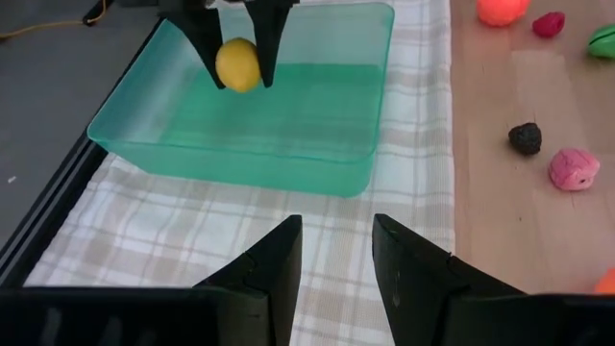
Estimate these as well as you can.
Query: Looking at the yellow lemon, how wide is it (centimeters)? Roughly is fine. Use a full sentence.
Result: The physical width of the yellow lemon comes out to 4 centimeters.
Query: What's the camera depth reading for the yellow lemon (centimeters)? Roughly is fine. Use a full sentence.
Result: From the viewpoint of this photo, the yellow lemon is 26 centimeters away.
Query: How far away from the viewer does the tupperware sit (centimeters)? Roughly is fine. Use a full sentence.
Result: The camera sees the tupperware at a depth of 34 centimeters.
